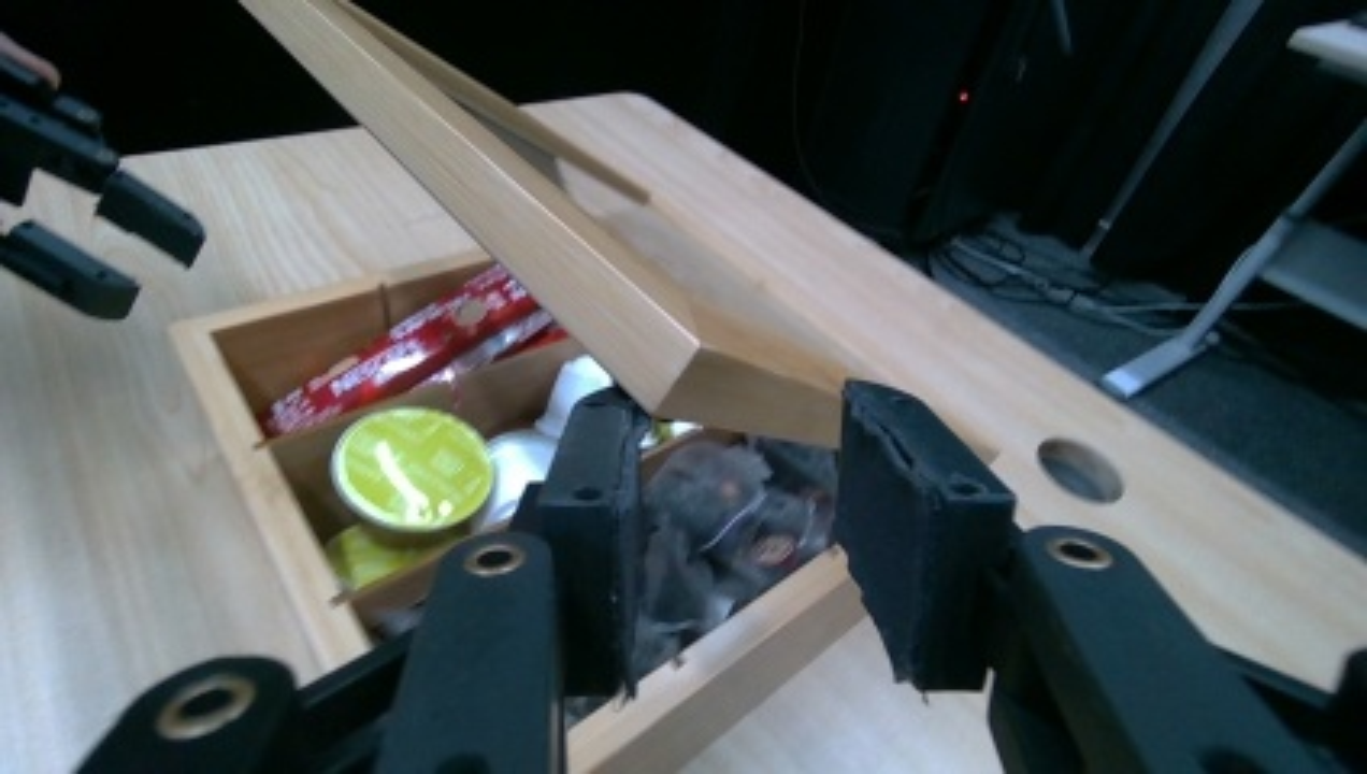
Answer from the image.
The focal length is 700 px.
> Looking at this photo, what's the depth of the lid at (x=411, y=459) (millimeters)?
about 243 mm
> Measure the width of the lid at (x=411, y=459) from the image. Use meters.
about 0.05 m
